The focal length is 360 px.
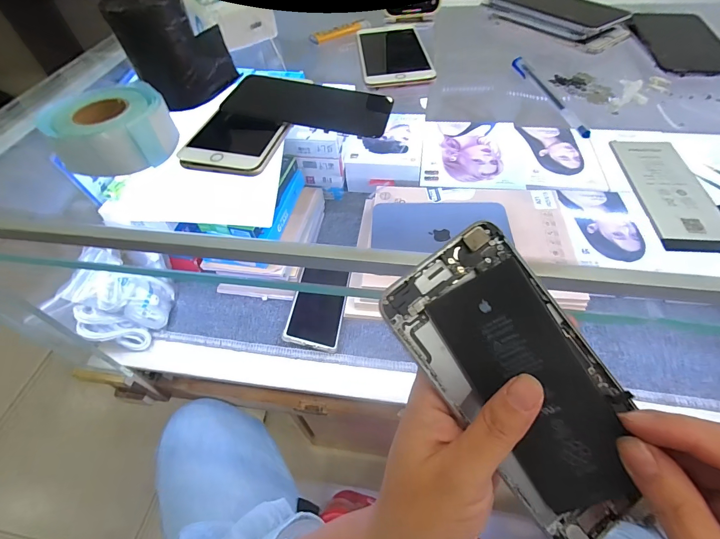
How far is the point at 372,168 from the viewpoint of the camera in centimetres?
63.6

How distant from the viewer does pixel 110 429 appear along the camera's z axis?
122.1cm

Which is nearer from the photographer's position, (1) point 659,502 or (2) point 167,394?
(1) point 659,502

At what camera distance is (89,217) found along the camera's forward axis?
52.2 centimetres

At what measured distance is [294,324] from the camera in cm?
48.9

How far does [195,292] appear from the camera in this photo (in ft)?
1.88

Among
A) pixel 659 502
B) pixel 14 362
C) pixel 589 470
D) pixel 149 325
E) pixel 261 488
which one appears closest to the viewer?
pixel 659 502

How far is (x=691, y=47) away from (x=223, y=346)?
0.68 metres

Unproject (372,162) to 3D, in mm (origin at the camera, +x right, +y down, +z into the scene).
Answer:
(24, -192, 634)

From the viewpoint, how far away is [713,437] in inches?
5.33

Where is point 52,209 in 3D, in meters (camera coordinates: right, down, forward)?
(-0.409, -0.080, 0.481)

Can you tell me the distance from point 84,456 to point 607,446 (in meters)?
1.58

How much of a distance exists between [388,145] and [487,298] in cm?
54.0

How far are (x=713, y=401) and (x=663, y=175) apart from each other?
0.34 m

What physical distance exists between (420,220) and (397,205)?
0.05 m

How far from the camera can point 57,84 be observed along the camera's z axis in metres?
0.43

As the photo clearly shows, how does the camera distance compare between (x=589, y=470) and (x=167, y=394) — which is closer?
(x=589, y=470)

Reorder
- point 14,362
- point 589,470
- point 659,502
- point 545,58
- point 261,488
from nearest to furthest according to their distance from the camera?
point 659,502 → point 589,470 → point 261,488 → point 545,58 → point 14,362

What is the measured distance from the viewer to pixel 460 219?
1.671ft

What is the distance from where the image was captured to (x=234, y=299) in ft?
1.83

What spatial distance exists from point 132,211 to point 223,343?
0.750 feet

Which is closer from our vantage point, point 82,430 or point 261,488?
point 261,488

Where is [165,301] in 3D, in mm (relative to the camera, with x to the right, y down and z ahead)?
(-293, 47, 545)
